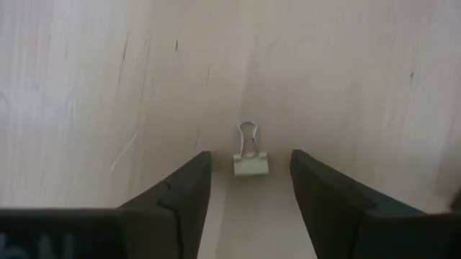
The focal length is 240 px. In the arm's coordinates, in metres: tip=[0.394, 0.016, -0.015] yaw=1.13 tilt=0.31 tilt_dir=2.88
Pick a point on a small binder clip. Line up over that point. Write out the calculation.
Small binder clip: at (250, 162)
Where the gripper would land: (252, 169)
Error right in the image ≈ -0.001 m
Error up in the image ≈ 0.005 m
Image right, in the arm's axes = (cos(yaw), sin(yaw)) = (cos(1.13), sin(1.13)) = (0.427, 0.904)
Image up, in the arm's axes = (-sin(yaw), cos(yaw)) = (-0.904, 0.427)
Move = error right · image right + error up · image up = -0.001 · (0.427, 0.904) + 0.005 · (-0.904, 0.427) = (-0.005, 0.001) m
Goal = tip + move = (0.394, 0.016) + (-0.005, 0.001) = (0.389, 0.017) m
Length of the move = √((-0.005)² + 0.001²) = 0.005 m
Already lined up (within 0.02 m)? 0.005 < 0.02, so yes
